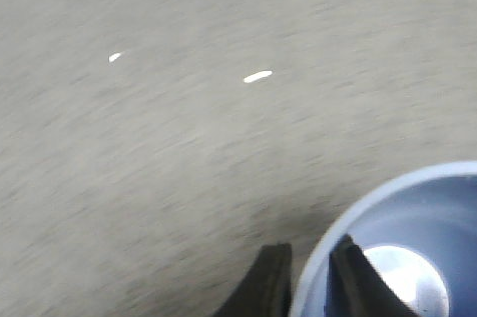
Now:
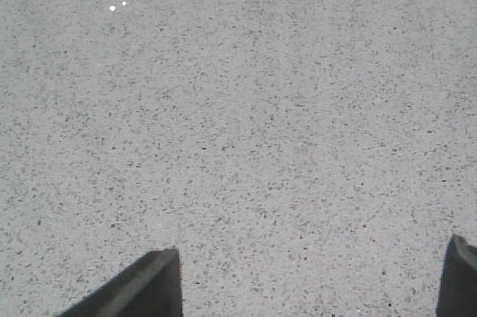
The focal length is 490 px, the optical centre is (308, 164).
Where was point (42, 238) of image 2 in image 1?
out of view
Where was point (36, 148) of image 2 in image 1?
out of view
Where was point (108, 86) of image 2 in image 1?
out of view
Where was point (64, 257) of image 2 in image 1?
out of view
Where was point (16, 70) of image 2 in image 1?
out of view
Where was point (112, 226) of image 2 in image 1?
out of view
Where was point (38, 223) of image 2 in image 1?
out of view
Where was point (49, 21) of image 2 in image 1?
out of view
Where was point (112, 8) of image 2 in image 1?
out of view
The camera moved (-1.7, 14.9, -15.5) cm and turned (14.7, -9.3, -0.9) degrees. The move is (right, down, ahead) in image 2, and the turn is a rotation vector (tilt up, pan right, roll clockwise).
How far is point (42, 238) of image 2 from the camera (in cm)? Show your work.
Match in image 1: out of view, so can't triangulate
Depth: about 31.5 cm
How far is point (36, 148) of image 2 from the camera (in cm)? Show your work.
Match in image 1: out of view, so can't triangulate
Depth: about 35.9 cm
